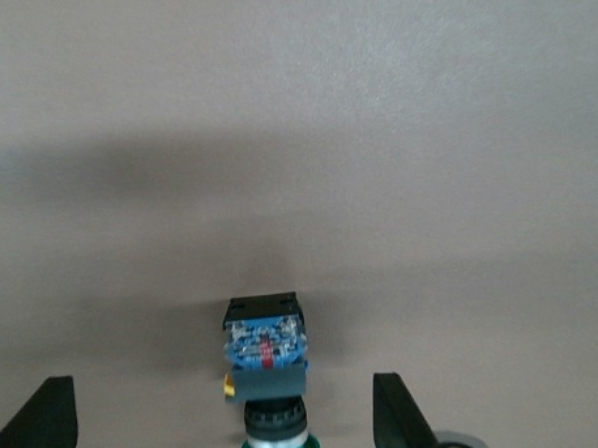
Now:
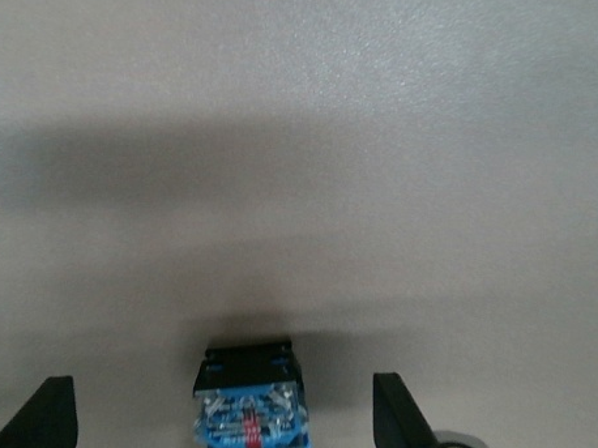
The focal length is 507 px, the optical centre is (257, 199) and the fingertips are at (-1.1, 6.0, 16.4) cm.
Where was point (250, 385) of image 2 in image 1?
[265, 317]
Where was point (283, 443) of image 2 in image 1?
[290, 360]
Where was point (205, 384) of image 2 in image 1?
[233, 317]
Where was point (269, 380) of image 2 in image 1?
[279, 314]
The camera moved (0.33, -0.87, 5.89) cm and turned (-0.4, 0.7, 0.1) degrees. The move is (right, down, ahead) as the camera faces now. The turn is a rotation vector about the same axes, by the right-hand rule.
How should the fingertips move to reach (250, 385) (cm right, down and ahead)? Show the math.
Same point in image 1: (265, 317)
Lens distortion: small
With the camera's turn undone = (265, 317) rotated by (0.4, -0.7, -0.1) degrees = (259, 313)
Parallax in y = 313 - 385 = -72 px
Pixels from centre = 313 - 199 = 114 px
Depth = (focal length * move down - pixels from centre * move ahead) / parallax = (507 * (-0.87) - 114 * 5.89) / (-72) = (-441.09 - 671.46) / (-72) = -1112.55 / (-72) = 15.5 cm
Right of the camera = (x - centre x) * depth / focal length = (250 - 257) * 15.5 / 507 = -0.2 cm
Down from the camera = (y - centre y) * depth / focal length = (385 - 199) * 15.5 / 507 = 5.7 cm
From the fingertips = (right, down, depth) - fingertips = (-0.2, 5.7, 15.5) - (-1.1, 6.0, 16.4) = (0.9, -0.3, -0.9) cm
Would the fingertips close on that exact spot? yes
